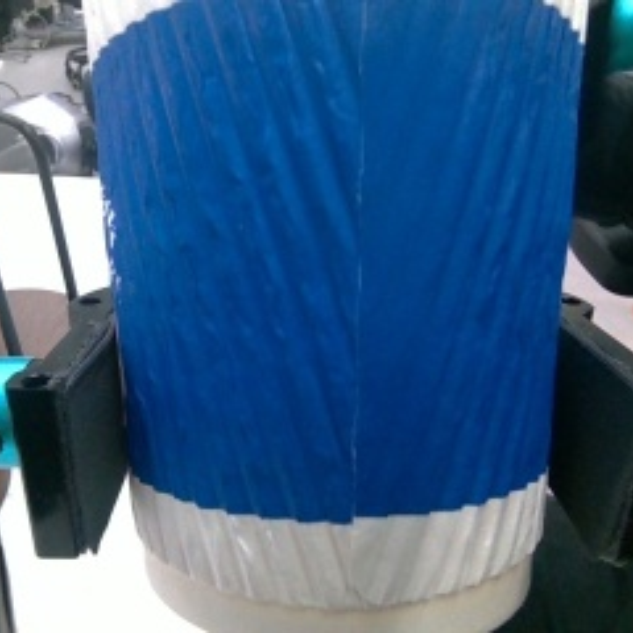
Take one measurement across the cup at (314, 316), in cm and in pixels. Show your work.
Real span ≈ 5.8 cm
Endpoints: (117, 316), (557, 316)
Apparent span = 557 - 117 = 440 px
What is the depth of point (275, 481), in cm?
6.8
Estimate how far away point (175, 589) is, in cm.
8.0
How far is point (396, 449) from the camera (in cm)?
6.6
